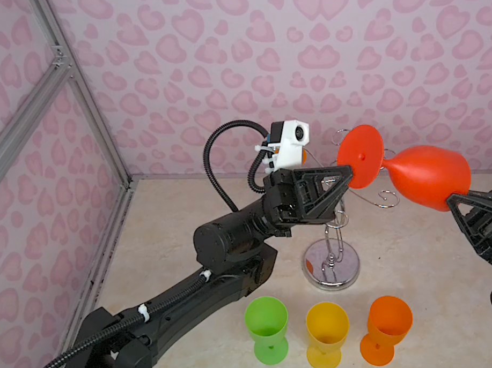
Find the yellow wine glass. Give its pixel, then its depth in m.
(328, 324), 0.813 m
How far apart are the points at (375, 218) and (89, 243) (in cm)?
79.0
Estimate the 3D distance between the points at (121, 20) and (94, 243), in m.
0.588
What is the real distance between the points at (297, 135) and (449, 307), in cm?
64.5
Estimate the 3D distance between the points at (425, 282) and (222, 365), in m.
0.524
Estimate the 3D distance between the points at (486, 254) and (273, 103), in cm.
72.0
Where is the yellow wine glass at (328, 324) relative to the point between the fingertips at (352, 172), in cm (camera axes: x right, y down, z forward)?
-0.3, 27.9, 33.0
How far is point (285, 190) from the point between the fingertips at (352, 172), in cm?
8.7
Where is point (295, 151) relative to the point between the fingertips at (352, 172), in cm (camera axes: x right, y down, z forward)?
-6.9, -3.3, 5.2
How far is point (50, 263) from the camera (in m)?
0.927
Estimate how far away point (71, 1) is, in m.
0.868
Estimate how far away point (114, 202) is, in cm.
122.7
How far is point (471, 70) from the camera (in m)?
1.014
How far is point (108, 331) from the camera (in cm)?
48.3
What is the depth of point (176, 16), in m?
0.899
